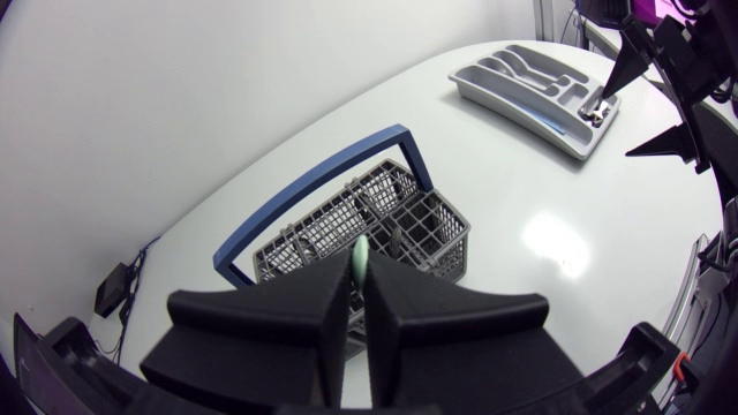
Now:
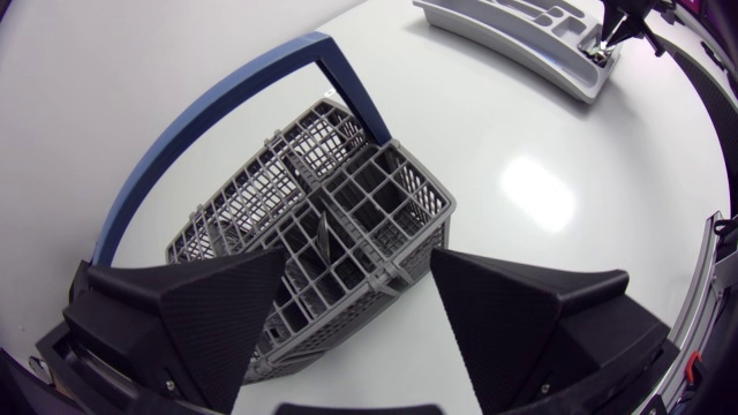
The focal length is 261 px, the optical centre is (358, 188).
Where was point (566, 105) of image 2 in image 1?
[564, 163]
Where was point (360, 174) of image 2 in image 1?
[413, 209]
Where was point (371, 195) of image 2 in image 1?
[421, 221]
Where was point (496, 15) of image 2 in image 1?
[514, 88]
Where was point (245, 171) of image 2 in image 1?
[330, 203]
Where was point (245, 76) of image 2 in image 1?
[366, 147]
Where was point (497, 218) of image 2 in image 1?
[504, 249]
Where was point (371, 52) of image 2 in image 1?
[413, 119]
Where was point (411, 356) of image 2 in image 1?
hidden
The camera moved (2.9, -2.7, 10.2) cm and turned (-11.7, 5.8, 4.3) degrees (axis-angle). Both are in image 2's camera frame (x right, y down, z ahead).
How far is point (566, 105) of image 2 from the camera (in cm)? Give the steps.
In image 1: (564, 163)
Lens distortion: too large to triangulate
Depth by eye ≈ 26.4 cm
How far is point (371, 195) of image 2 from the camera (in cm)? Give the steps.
In image 1: (421, 221)
Lens distortion: small
Without the rotation = (421, 221) rotated by (11.7, -5.8, -4.3) degrees = (394, 164)
Parallax in y = 164 - 195 = -31 px
Pixels from centre = 164 - 188 = -24 px
Depth = (focal length × move down - pixels from centre × move ahead) / parallax = (261 × (-2.7) - (-24) × 10.2) / (-31) = (-704.7 - (-244.8)) / (-31) = -459.9 / (-31) = 14.8 cm
